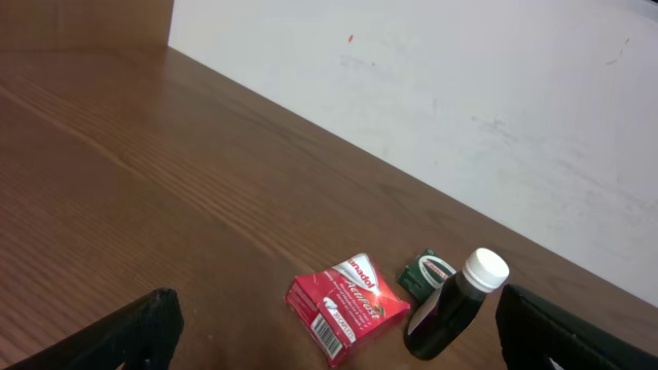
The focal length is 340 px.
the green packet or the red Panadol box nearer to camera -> red Panadol box
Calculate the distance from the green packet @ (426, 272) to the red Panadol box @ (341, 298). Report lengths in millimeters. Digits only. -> 128
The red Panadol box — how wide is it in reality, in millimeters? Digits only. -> 82
